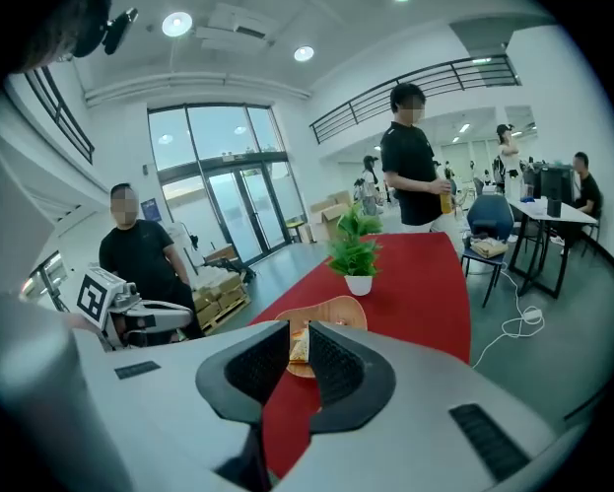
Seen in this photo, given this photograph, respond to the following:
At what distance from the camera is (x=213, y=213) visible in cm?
290.9

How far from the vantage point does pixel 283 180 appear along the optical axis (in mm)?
4146

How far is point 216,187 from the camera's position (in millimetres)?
2919

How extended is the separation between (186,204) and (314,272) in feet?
10.57

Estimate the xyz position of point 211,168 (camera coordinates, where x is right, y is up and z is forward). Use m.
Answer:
(-2.110, 1.744, 2.746)

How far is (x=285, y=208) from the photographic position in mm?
4219

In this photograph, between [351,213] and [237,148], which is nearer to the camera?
[351,213]

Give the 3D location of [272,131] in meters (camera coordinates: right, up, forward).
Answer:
(-1.028, 3.504, 3.847)

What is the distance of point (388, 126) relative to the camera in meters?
3.01

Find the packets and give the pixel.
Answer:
(296, 347)

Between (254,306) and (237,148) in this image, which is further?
(237,148)

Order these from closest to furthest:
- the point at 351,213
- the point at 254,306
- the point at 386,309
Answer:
the point at 386,309, the point at 351,213, the point at 254,306

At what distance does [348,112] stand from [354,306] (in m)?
5.36

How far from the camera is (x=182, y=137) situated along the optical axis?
7.369ft

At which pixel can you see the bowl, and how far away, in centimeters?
(339, 315), 40.6 centimeters

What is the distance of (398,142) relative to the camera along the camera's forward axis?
0.75 meters

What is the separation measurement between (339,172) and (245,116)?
379.1 centimetres

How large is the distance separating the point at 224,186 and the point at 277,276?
2400mm

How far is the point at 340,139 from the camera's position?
3.99 meters
